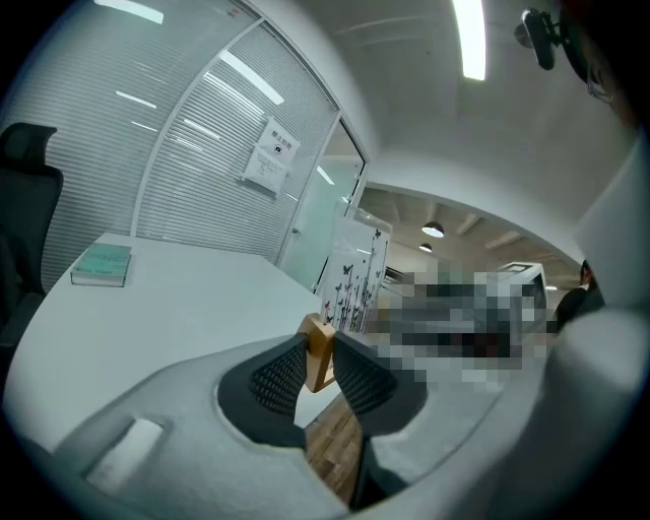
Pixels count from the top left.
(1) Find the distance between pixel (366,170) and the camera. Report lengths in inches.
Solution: About 82.0 in.
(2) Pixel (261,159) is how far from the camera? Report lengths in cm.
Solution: About 91.2 cm.
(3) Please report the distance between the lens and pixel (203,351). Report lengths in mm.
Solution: About 255 mm.
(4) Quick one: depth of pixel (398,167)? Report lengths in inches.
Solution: About 76.2 in.
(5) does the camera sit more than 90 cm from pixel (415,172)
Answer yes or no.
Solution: Yes.
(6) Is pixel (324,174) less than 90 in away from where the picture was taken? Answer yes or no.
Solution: Yes.
